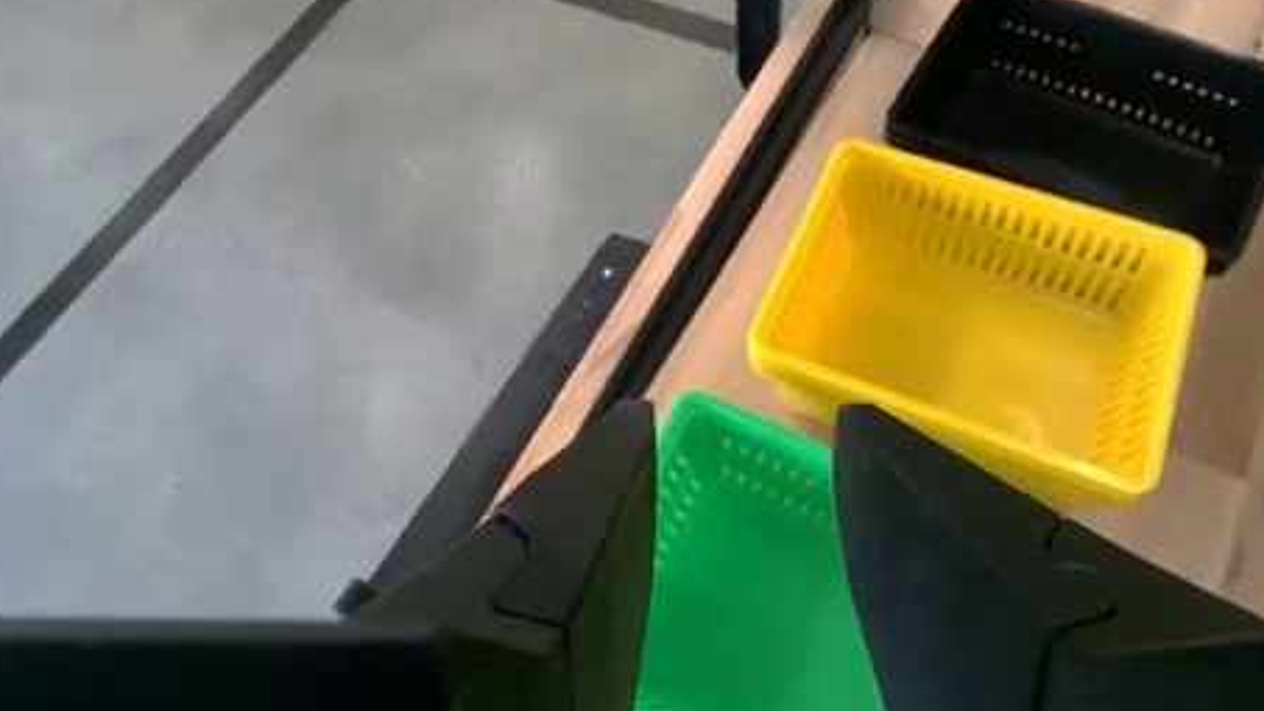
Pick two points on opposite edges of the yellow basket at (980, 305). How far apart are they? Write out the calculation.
Real span ≈ 15.4 cm
Edges: (784, 259), (1176, 389)
Apparent span = √((1176 - 784)² + (389 - 259)²) = 413 px
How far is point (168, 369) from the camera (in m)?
1.512
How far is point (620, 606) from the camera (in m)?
0.076
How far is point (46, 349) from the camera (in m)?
1.555
